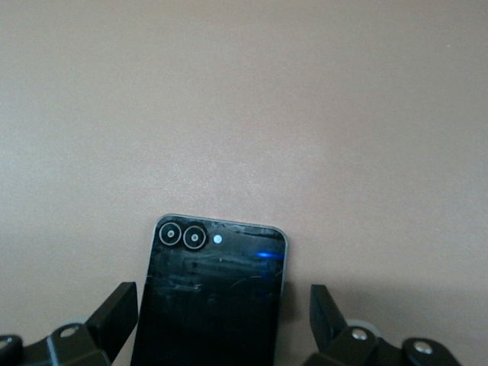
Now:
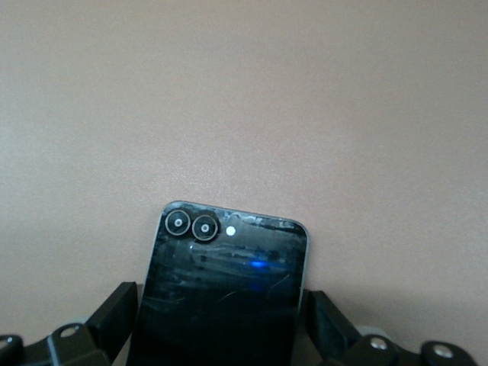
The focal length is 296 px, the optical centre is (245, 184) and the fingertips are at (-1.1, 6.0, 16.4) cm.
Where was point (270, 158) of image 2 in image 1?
[252, 170]
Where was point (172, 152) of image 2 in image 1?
[163, 168]
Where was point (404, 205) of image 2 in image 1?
[375, 207]
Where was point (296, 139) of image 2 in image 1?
[275, 151]
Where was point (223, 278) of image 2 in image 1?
[213, 281]
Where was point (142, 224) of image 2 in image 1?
[139, 235]
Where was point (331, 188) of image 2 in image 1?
[307, 195]
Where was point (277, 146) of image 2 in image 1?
[258, 158]
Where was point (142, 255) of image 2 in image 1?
[141, 262]
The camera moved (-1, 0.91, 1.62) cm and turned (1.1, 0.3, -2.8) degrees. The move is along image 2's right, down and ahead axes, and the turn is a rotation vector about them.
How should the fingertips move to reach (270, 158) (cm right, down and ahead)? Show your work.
Same point in image 1: (252, 170)
Lens distortion: small
Corrected for the turn = (252, 170) rotated by (-1.1, -0.3, 2.8) degrees = (251, 176)
Shift in x = 251 − 270 = -19 px
Pixels from centre = 251 − 245 = 6 px
Depth = (focal length × move right − pixels from centre × move ahead) ÷ shift = (296 × (-1) − 6 × 1.62) ÷ (-19) = (-296 − 9.72) ÷ (-19) = -305.72 ÷ (-19) = 16.1 cm
Right of the camera = (x − centre x) × depth ÷ focal length = (270 − 245) × 16.1 ÷ 296 = 1.4 cm
Down from the camera = (y − centre y) × depth ÷ focal length = (158 − 184) × 16.1 ÷ 296 = -1.4 cm
Offset = (right, down, depth) − fingertips = (1.4, -1.4, 16.1) − (-1.1, 6.0, 16.4) = (2.5, -7.4, -0.3) cm
Would closing now pinch that exact spot? no
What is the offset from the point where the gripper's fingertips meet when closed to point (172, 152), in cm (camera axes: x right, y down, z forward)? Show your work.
Same point in image 1: (163, 168)
Lens distortion: small
Corrected for the turn = (163, 168) rotated by (-1.1, -0.3, 2.8) degrees = (162, 170)
Shift in y = 170 − 152 = 18 px
Pixels from centre = 170 − 184 = -14 px
Depth = (focal length × move down − pixels from centre × move ahead) ÷ shift = (296 × 0.91 − (-14) × 1.62) ÷ 18 = (269.36 − (-22.68)) ÷ 18 = 292.04 ÷ 18 = 16.2 cm
Right of the camera = (x − centre x) × depth ÷ focal length = (172 − 245) × 16.2 ÷ 296 = -4.0 cm
Down from the camera = (y − centre y) × depth ÷ focal length = (152 − 184) × 16.2 ÷ 296 = -1.8 cm
Offset = (right, down, depth) − fingertips = (-4.0, -1.8, 16.2) − (-1.1, 6.0, 16.4) = (-2.9, -7.8, -0.2) cm
Would closing now pinch that exact spot? no
